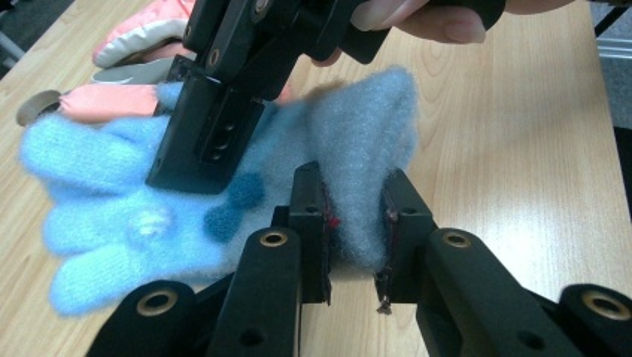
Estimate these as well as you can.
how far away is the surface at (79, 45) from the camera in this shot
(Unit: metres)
0.383 metres

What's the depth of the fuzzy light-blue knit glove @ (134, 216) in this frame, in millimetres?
116 millimetres

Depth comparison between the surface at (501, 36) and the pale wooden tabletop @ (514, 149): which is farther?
the surface at (501, 36)

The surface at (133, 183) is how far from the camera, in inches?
4.8 inches

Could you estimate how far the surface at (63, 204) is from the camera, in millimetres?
123 millimetres

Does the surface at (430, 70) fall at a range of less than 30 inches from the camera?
yes

